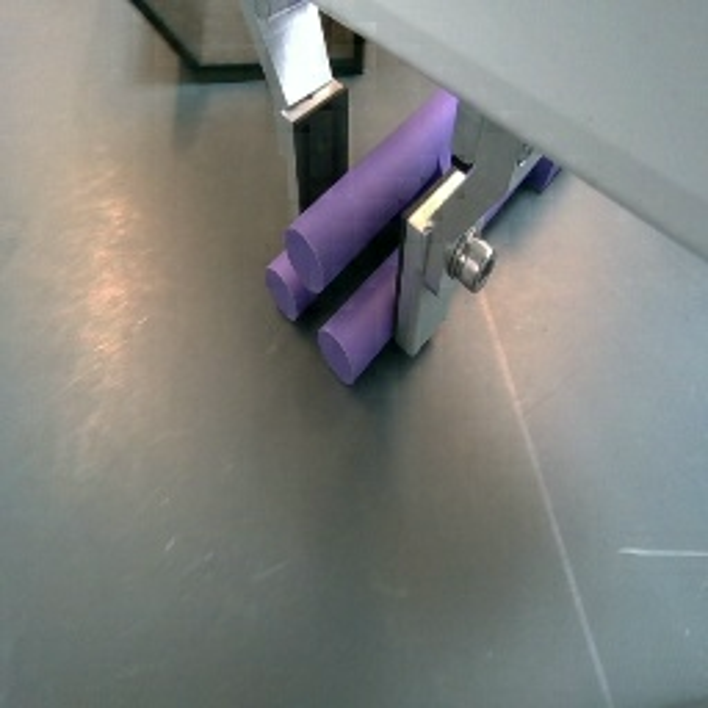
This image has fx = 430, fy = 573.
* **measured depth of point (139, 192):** 16.9cm
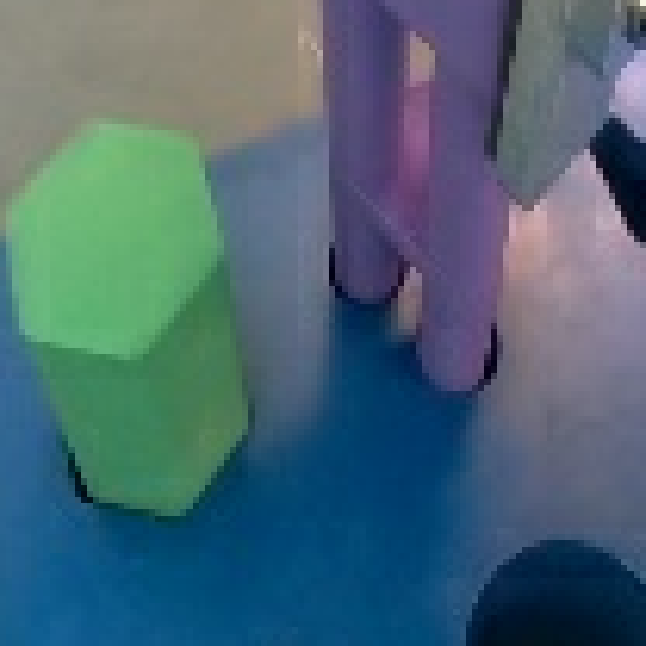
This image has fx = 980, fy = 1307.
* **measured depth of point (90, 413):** 18.2cm
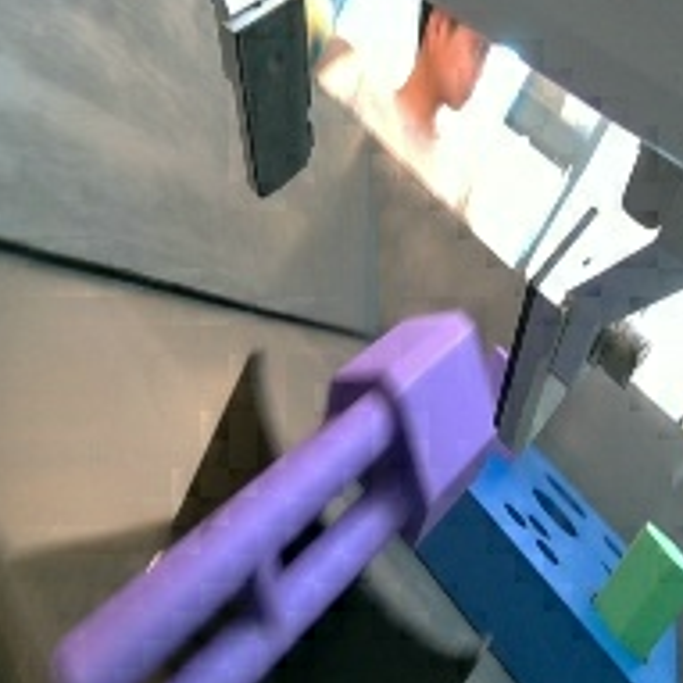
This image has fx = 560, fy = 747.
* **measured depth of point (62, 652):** 13.0cm
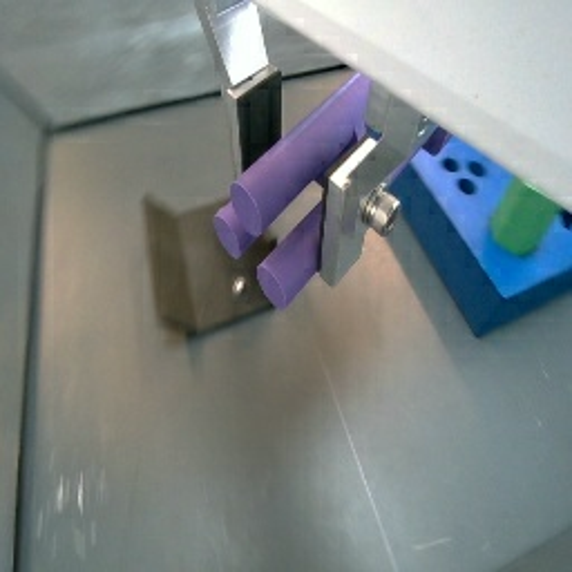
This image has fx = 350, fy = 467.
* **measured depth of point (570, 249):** 30.9cm
